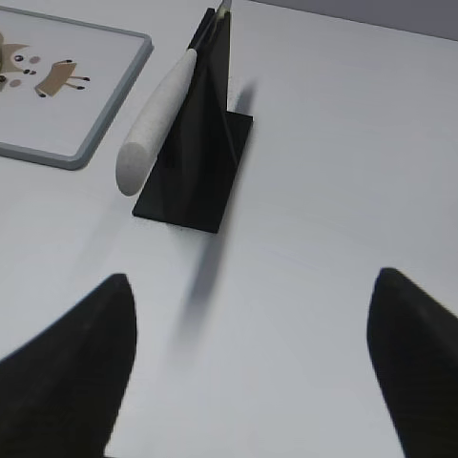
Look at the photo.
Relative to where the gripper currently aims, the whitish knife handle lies 6.0 centimeters to the left and 0.1 centimeters up.
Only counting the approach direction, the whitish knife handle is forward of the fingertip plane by 16.8 centimeters.
